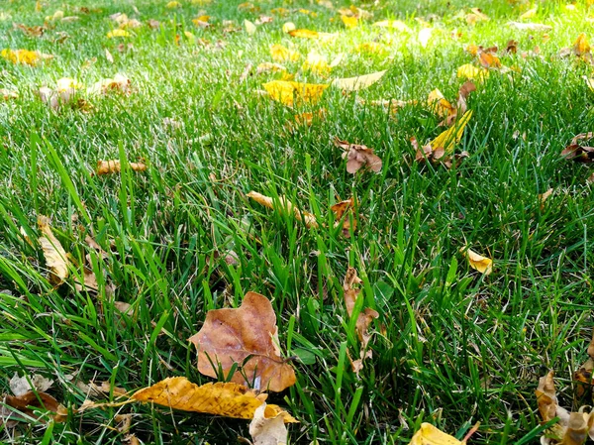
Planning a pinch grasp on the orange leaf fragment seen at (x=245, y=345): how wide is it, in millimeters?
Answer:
67 millimeters.
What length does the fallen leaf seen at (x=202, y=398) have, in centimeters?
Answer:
11.7 centimeters.
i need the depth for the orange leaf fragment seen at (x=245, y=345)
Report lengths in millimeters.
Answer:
437 millimeters.
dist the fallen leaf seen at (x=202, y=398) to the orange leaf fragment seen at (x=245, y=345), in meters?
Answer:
0.050 meters.
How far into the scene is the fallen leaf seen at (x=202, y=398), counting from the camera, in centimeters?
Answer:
39.8 centimeters.
